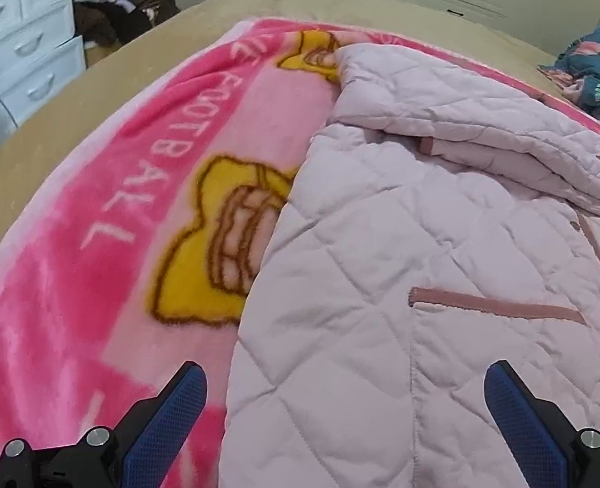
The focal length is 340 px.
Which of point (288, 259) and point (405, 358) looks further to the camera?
point (288, 259)

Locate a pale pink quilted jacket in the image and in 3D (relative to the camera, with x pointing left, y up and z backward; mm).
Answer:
[432, 274], at (-82, -18, -201)

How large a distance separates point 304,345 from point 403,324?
5.5 cm

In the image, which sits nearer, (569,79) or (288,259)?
(288,259)

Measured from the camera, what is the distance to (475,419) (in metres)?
0.137

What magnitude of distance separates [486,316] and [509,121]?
0.222 metres

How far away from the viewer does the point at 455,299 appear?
188 mm

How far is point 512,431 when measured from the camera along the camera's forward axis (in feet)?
0.246

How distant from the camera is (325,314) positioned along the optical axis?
17.9 cm

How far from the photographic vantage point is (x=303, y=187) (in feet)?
0.813

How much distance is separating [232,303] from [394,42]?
634mm

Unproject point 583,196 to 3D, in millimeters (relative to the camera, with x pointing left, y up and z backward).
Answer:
(-317, 63, -287)

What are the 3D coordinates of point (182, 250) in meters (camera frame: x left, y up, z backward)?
(0.085, -0.003, -0.236)

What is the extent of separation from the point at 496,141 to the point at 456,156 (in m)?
0.044

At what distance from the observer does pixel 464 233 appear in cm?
23.4

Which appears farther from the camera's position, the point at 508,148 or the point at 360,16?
the point at 360,16

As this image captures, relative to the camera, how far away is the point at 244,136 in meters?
0.335

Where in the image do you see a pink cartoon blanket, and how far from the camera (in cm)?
[83, 274], 21.0 cm

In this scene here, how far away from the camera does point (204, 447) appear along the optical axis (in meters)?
0.149
